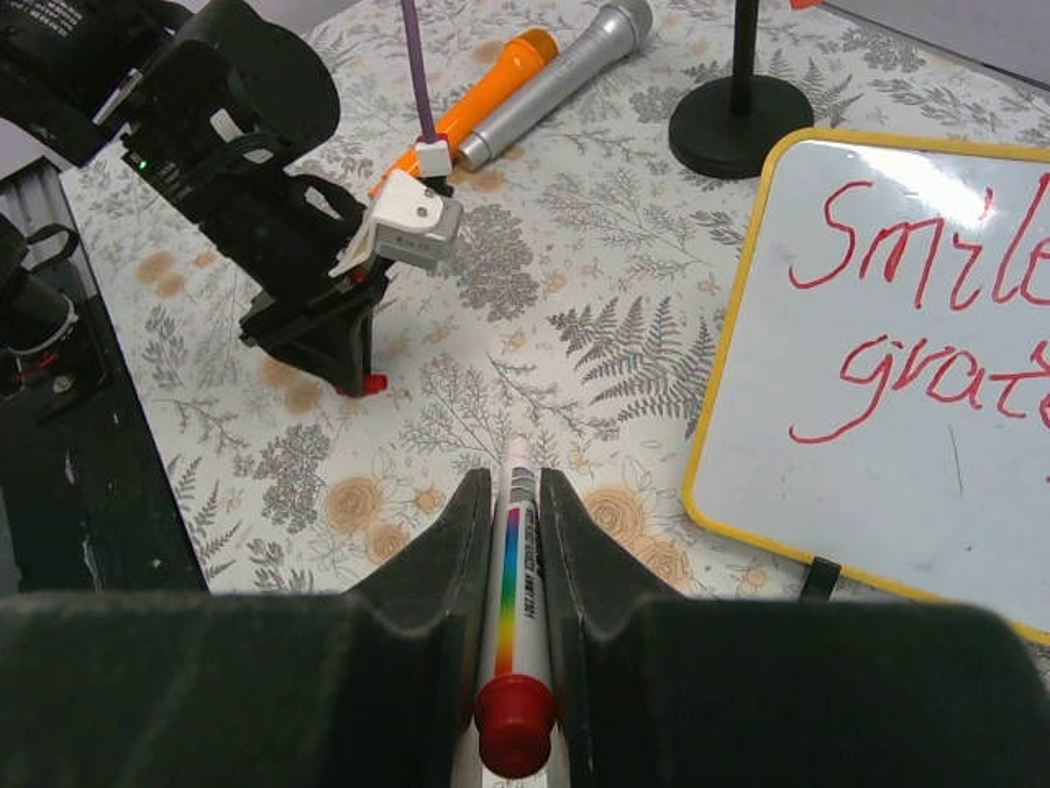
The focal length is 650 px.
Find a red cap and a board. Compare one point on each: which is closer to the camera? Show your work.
Red cap: pixel (515, 705), depth ≈ 8.0 cm
Board: pixel (873, 435), depth ≈ 31.3 cm
Depths: 8.0 < 31.3
Closer: red cap
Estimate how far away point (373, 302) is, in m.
0.390
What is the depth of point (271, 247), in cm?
36.2
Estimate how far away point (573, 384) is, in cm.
44.5
